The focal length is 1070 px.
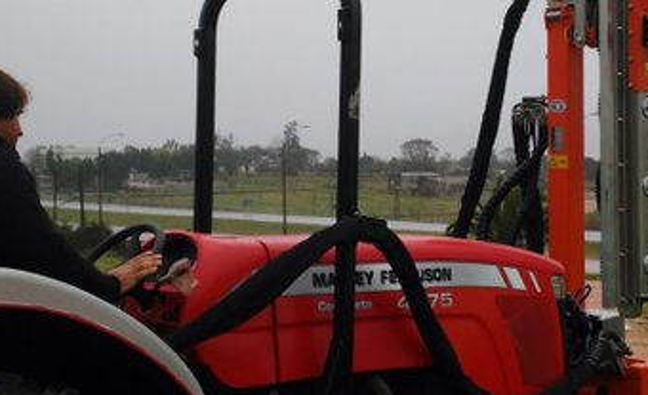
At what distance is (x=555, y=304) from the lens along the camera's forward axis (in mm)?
4599

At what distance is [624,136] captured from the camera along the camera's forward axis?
565 cm

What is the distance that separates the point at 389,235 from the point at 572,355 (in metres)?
1.51

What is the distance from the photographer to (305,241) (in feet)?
11.3

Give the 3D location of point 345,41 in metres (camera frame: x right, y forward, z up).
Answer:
(0.07, 3.58, 0.52)

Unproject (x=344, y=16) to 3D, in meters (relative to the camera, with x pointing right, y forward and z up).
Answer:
(0.07, 3.59, 0.61)

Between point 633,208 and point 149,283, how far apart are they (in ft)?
10.2

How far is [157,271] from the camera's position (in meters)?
3.57

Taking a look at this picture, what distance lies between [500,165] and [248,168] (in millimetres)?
4954

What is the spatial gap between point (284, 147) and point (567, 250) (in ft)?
13.2

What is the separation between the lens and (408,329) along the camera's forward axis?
13.2 feet

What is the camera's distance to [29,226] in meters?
2.88

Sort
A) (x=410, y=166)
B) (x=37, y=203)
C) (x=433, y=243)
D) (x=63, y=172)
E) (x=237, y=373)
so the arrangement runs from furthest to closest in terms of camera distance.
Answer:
(x=63, y=172) > (x=410, y=166) > (x=433, y=243) > (x=237, y=373) > (x=37, y=203)

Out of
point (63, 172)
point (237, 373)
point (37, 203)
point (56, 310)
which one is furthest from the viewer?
point (63, 172)

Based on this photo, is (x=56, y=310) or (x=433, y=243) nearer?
(x=56, y=310)

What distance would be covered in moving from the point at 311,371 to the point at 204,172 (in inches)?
42.1

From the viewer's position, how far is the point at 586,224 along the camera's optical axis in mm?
6039

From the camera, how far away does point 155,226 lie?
3.80 m

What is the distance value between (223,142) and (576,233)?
2.46 meters

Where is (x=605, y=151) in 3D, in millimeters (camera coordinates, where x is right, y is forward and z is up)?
(1509, 5697, 245)

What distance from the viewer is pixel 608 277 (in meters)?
5.76

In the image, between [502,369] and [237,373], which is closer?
[237,373]

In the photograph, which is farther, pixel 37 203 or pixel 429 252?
pixel 429 252
